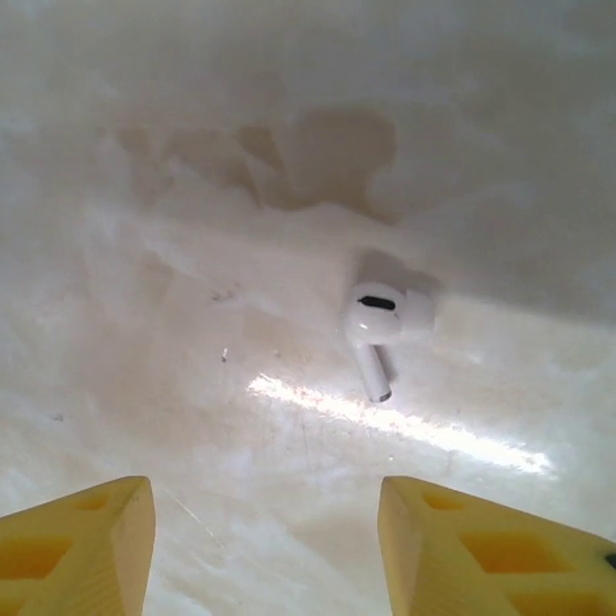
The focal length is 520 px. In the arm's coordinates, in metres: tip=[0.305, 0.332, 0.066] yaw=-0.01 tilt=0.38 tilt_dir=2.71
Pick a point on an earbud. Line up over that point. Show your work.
Earbud: at (382, 313)
Going straight down, the gripper lands at: (335, 375)
Error right in the picture ≈ 0.013 m
Error up in the picture ≈ 0.021 m
Picture right, in the arm's axes = (cos(yaw), sin(yaw)) = (cos(-0.01), sin(-0.01)) = (1.000, -0.010)
Picture up, in the arm's axes = (-sin(yaw), cos(yaw)) = (0.010, 1.000)
Move = error right × picture right + error up × picture up = 0.013 × (1.000, -0.010) + 0.021 × (0.010, 1.000) = (0.013, 0.021) m
Goal = tip + move = (0.305, 0.332) + (0.013, 0.021) = (0.318, 0.353) m
Distance to move = √(0.013² + 0.021²) = 0.025 m
Lined up to begin with (within 0.02 m)? 0.025 ≥ 0.02, so no
